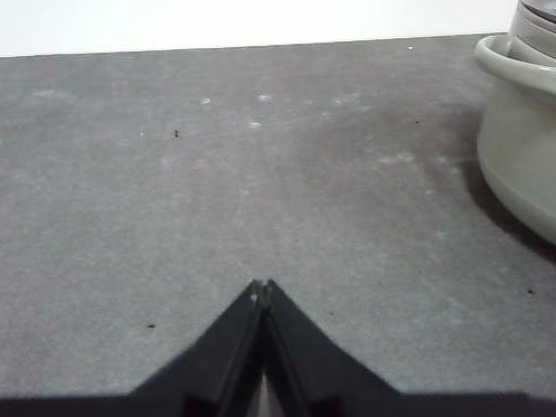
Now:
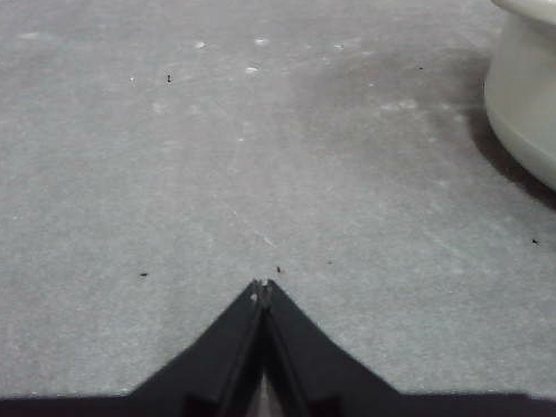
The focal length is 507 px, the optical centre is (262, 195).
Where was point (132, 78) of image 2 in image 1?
[141, 134]
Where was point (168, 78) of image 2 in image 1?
[176, 133]
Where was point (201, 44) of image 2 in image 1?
[208, 100]
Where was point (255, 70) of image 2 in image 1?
[259, 125]
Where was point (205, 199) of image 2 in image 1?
[210, 251]
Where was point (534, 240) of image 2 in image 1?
[530, 291]
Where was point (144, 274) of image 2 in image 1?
[152, 325]
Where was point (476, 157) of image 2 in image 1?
[471, 208]
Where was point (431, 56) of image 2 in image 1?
[427, 110]
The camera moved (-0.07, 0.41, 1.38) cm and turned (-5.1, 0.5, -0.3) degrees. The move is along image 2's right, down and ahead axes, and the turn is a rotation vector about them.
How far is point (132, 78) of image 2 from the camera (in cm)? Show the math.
In image 1: (141, 134)
Lens distortion: small
Without the rotation = (141, 134) rotated by (5.1, -0.5, 0.3) degrees = (135, 87)
Disparity in y = 87 - 78 = 9 px, too small to triangulate
Depth ≈ 46.4 cm
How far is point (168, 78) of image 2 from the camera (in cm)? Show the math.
In image 1: (176, 133)
Lens distortion: small
Without the rotation = (176, 133) rotated by (5.1, -0.5, 0.3) degrees = (171, 86)
Disparity in y = 86 - 78 = 8 px, too small to triangulate
Depth ≈ 46.4 cm
